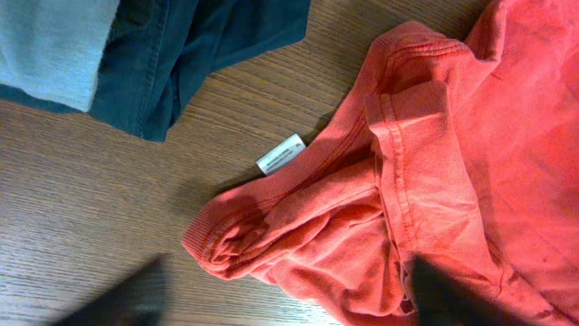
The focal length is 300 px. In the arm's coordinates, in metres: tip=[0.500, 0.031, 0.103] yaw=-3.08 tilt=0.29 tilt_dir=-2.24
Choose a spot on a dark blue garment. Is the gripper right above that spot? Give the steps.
Dark blue garment: at (177, 39)
Spot straight below the gripper: (258, 176)
Offset right in the image ≈ -0.040 m
Offset up in the image ≈ 0.079 m
Image right, in the arm's axes = (cos(yaw), sin(yaw)) = (cos(-3.08), sin(-3.08)) = (-0.998, -0.062)
Image up, in the arm's axes = (-sin(yaw), cos(yaw)) = (0.062, -0.998)
Move = offset right * image right + offset up * image up = -0.040 * (-0.998, -0.062) + 0.079 * (0.062, -0.998) = (0.045, -0.076) m
New position = tip + move = (0.500, 0.031) + (0.045, -0.076) = (0.545, -0.045) m
Distance to move = sqrt(0.045^2 + (-0.076)^2) = 0.088 m
Lined up (within 0.02 m)? 0.088 >= 0.02, so no
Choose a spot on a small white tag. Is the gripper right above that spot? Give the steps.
Small white tag: at (282, 154)
Spot straight below the gripper: (258, 176)
Offset right in the image ≈ 0.017 m
Offset up in the image ≈ 0.014 m
Image right, in the arm's axes = (cos(yaw), sin(yaw)) = (cos(-3.08), sin(-3.08)) = (-0.998, -0.062)
Image up, in the arm's axes = (-sin(yaw), cos(yaw)) = (0.062, -0.998)
Move = offset right * image right + offset up * image up = 0.017 * (-0.998, -0.062) + 0.014 * (0.062, -0.998) = (-0.016, -0.015) m
New position = tip + move = (0.500, 0.031) + (-0.016, -0.015) = (0.484, 0.016) m
Distance to move = sqrt((-0.016)^2 + (-0.015)^2) = 0.022 m
Lined up (within 0.02 m)? 0.022 >= 0.02, so no
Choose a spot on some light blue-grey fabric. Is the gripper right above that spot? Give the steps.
Light blue-grey fabric: at (52, 30)
Spot straight below the gripper: (258, 176)
Offset right in the image ≈ -0.075 m
Offset up in the image ≈ 0.074 m
Image right, in the arm's axes = (cos(yaw), sin(yaw)) = (cos(-3.08), sin(-3.08)) = (-0.998, -0.062)
Image up, in the arm's axes = (-sin(yaw), cos(yaw)) = (0.062, -0.998)
Move = offset right * image right + offset up * image up = -0.075 * (-0.998, -0.062) + 0.074 * (0.062, -0.998) = (0.079, -0.069) m
New position = tip + move = (0.500, 0.031) + (0.079, -0.069) = (0.579, -0.038) m
Distance to move = sqrt(0.079^2 + (-0.069)^2) = 0.105 m
Lined up (within 0.02 m)? 0.105 >= 0.02, so no
